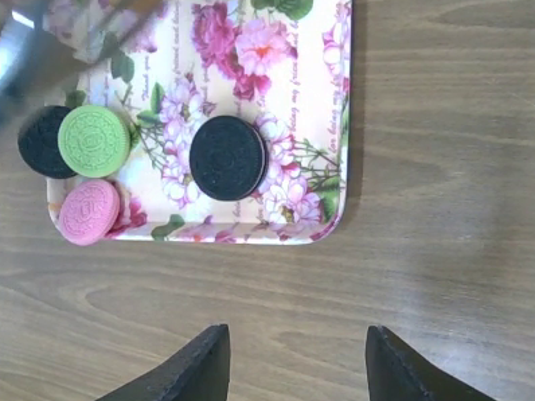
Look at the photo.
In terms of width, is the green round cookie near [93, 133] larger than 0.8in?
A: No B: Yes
B: Yes
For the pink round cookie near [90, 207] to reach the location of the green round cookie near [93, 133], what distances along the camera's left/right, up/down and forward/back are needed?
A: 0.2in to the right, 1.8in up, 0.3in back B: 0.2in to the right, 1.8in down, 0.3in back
A: 0.2in to the right, 1.8in up, 0.3in back
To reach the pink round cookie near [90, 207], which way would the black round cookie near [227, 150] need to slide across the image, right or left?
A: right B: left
B: left
